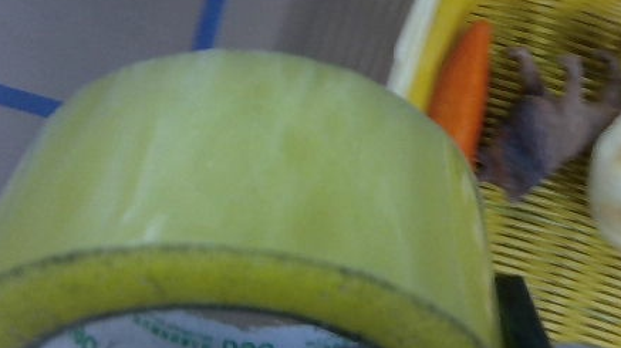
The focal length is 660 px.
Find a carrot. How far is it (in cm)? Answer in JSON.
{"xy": [458, 102], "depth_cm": 33.1}
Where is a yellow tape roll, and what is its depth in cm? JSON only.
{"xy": [269, 183], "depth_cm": 10.1}
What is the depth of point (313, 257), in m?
0.10
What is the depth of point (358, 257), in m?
0.10
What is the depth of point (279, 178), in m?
0.10
